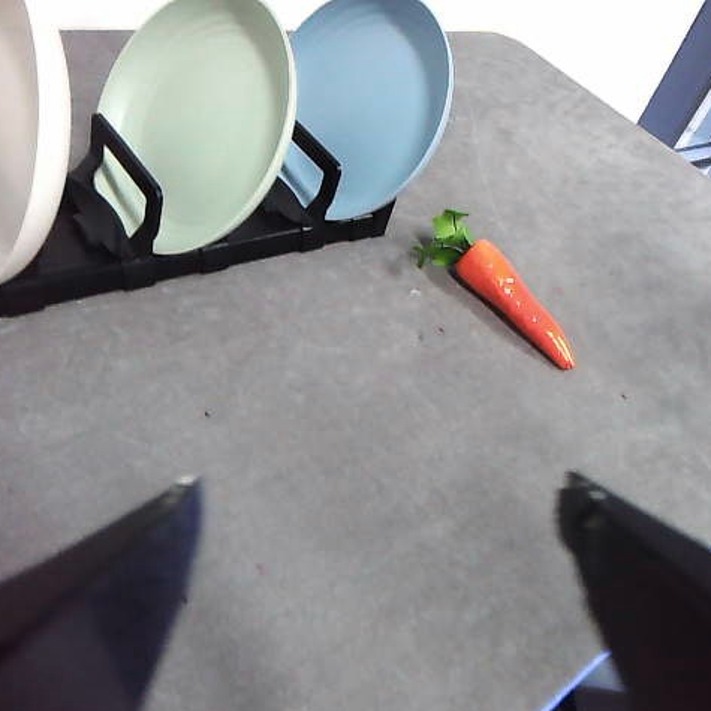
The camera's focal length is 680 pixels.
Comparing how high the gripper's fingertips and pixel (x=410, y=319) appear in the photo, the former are lower.
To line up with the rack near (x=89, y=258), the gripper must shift left.
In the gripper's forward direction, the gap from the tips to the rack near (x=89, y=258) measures 367 mm.
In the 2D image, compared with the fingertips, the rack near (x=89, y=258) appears higher.
